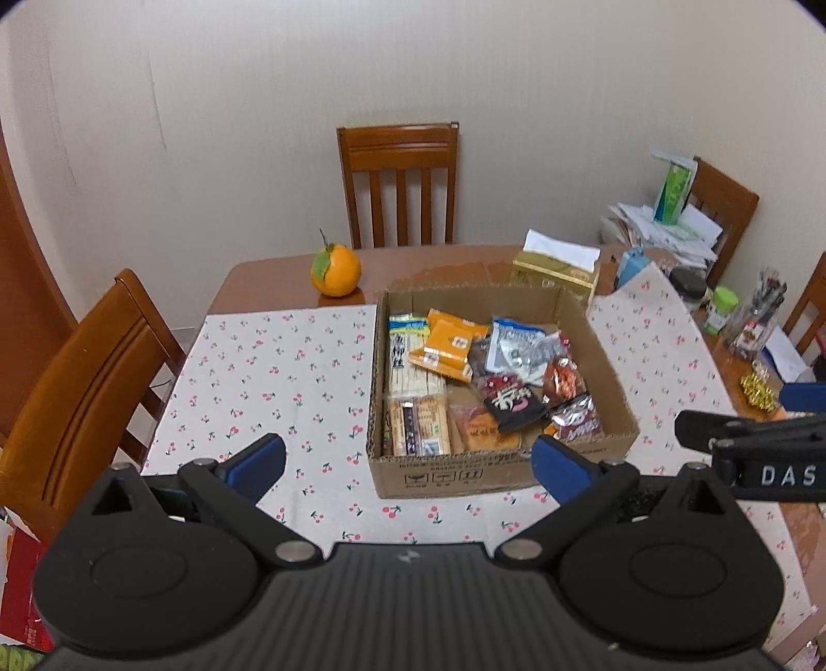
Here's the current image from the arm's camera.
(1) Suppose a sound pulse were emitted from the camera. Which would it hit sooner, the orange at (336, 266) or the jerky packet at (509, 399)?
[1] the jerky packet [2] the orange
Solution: [1]
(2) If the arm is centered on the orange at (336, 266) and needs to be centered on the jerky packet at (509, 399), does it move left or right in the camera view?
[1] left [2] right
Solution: [2]
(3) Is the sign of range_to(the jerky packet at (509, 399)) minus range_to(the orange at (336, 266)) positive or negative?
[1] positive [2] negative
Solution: [2]
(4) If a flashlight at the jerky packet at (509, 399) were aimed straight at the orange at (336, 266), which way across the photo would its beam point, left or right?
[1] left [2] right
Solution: [1]
